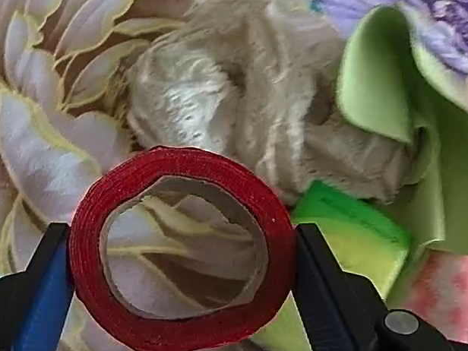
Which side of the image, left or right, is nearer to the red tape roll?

left

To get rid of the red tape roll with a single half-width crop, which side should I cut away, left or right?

left

